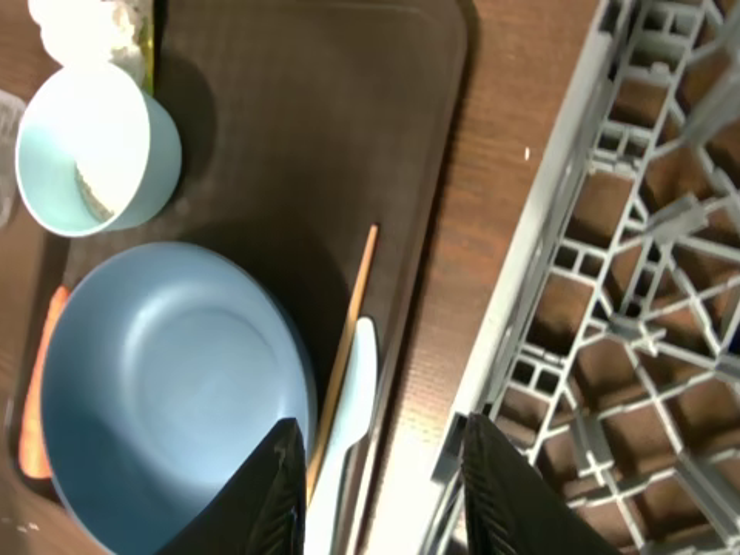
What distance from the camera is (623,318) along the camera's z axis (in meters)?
0.252

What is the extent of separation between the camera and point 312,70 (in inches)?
13.32

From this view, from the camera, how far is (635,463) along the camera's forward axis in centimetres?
26.2

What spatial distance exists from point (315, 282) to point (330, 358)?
1.97 inches

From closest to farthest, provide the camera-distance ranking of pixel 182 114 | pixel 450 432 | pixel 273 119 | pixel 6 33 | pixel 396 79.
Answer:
pixel 450 432, pixel 396 79, pixel 273 119, pixel 182 114, pixel 6 33

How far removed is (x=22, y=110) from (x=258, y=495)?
1.562 ft

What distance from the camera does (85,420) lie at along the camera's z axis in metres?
0.359

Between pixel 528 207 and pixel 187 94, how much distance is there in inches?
11.30

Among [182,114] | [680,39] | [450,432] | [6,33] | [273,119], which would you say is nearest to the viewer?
[450,432]

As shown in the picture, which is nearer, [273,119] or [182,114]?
[273,119]

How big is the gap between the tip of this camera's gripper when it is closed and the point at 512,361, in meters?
0.191

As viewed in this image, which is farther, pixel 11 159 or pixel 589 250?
pixel 11 159

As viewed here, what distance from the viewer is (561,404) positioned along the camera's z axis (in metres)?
0.271

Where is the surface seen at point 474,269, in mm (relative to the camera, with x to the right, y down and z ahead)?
(63, -5, 297)

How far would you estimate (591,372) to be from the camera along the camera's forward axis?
0.272 meters

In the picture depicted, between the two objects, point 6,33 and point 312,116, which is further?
point 6,33

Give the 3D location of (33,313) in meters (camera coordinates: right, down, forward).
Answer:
(-0.266, 0.029, 0.404)

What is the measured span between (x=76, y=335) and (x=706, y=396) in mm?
384

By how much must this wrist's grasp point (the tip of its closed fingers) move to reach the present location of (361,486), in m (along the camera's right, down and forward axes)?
(-0.009, 0.095, 0.215)

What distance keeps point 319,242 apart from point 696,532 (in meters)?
0.265

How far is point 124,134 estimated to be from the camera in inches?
14.75

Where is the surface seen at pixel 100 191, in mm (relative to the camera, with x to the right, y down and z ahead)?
(-202, -65, 383)

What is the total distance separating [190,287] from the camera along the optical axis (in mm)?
347

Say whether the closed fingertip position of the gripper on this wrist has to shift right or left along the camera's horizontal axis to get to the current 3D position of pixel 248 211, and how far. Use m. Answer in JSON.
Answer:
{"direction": "left", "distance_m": 0.087}

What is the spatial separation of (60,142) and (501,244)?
0.334 m

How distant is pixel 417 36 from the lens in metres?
0.313

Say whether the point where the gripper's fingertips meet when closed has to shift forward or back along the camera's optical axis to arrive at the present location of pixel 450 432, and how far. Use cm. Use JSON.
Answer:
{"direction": "forward", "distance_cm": 10.7}
